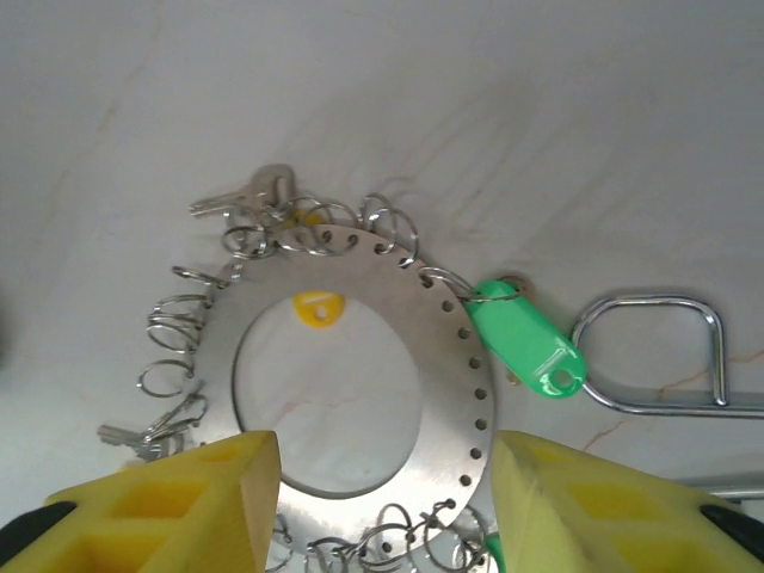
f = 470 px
1. How far is the silver key at (x=258, y=193) laterally from where the fingertips are (cm)? Digits only. Positive means left.
+5.5
2. What's the straight-line gap from fingertip to the glossy green tag (cm)? Digits only.
8.5
3. How far is the silver key at (x=258, y=193) from me, looking through this camera (cm)? Digits only.
20.1
